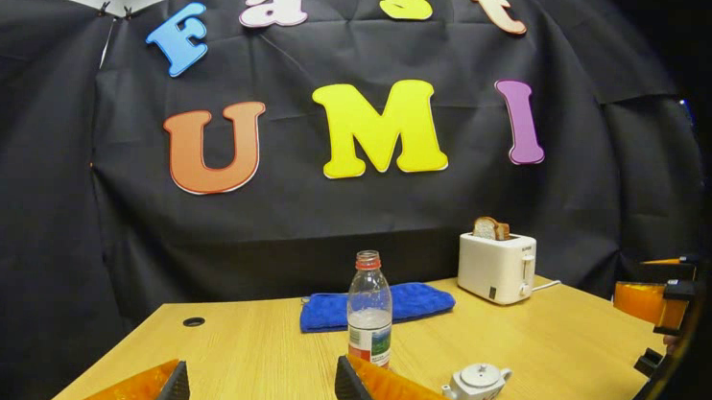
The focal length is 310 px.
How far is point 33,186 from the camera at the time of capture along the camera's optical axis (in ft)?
1.297

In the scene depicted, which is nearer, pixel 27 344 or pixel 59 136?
pixel 27 344

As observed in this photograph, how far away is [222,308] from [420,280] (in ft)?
1.721

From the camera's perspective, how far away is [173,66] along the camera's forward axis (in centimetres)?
72.5

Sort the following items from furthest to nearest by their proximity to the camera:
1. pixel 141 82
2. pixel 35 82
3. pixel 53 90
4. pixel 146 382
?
1. pixel 141 82
2. pixel 53 90
3. pixel 35 82
4. pixel 146 382

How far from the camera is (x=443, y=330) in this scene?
509mm

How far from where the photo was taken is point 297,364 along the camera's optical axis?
398 mm

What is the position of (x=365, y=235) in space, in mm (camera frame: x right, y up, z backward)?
(24, -97, -741)

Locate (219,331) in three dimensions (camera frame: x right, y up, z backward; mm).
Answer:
(-256, -293, -496)

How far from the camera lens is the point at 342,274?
2.439 feet

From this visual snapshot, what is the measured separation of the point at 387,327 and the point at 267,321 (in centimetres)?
33.5

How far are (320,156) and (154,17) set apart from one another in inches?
33.34

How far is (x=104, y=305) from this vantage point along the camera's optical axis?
53.3 cm

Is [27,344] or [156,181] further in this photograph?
[156,181]

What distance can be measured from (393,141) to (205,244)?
563 mm

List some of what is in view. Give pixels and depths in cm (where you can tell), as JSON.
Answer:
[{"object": "water bottle", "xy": [370, 309]}, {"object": "teapot", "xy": [476, 384], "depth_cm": 25.1}]

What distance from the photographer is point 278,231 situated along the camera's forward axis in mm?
709

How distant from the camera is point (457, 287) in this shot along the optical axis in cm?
74.3
